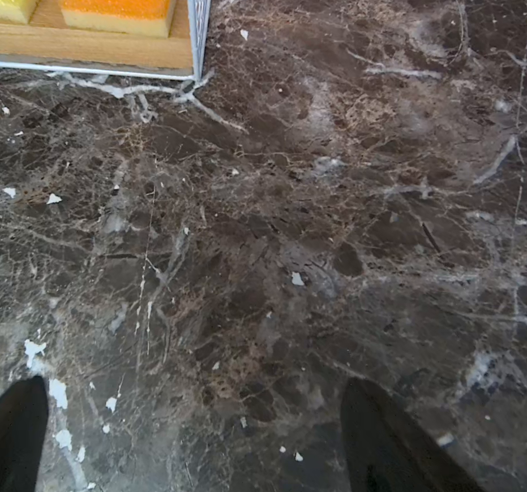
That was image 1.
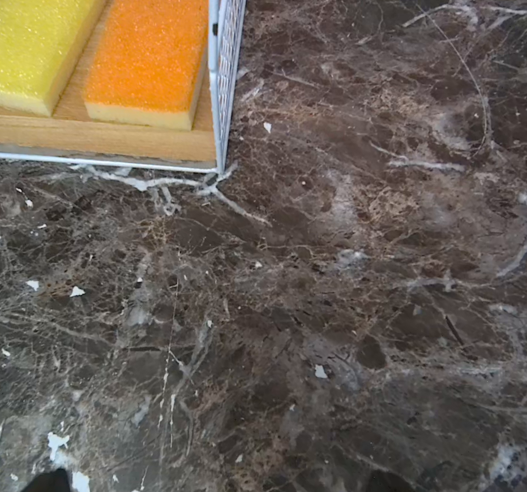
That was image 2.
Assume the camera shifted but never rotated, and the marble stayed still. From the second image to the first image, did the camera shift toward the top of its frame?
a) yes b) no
b) no
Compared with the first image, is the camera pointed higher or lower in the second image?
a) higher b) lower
a) higher
